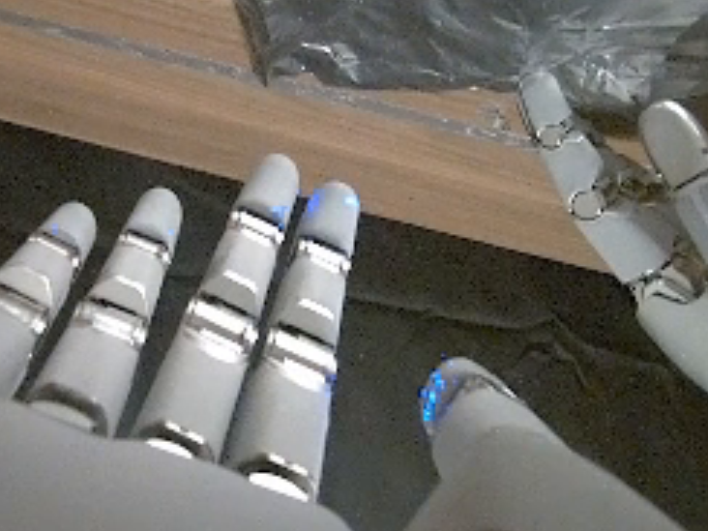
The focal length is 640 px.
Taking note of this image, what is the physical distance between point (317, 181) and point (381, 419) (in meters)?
0.228

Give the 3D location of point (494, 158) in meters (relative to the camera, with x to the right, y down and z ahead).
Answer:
(0.085, -0.064, 0.456)

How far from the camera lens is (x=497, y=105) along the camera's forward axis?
0.380m

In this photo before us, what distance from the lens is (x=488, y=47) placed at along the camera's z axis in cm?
28.5

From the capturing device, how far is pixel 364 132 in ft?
1.465

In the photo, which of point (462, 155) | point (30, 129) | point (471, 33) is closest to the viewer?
point (471, 33)

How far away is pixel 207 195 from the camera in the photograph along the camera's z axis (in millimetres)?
640

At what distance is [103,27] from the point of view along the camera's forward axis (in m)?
0.352

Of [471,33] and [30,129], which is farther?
[30,129]

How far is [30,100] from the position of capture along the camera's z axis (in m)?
0.510

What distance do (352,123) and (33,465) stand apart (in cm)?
38.9

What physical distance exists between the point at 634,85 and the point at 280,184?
0.195 m

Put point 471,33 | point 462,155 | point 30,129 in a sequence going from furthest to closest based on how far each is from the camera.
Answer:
1. point 30,129
2. point 462,155
3. point 471,33

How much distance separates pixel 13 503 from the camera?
0.184 ft

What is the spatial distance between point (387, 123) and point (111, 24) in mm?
179

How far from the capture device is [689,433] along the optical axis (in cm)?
73.4

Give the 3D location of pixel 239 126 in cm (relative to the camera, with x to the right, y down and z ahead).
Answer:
(-8.8, -9.6, 47.6)

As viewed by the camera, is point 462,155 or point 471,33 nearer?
point 471,33

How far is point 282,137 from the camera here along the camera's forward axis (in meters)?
0.485

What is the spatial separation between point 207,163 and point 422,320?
0.257 m

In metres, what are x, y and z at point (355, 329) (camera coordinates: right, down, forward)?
(-0.005, 0.059, 0.654)

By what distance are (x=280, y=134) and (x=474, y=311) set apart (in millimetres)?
298
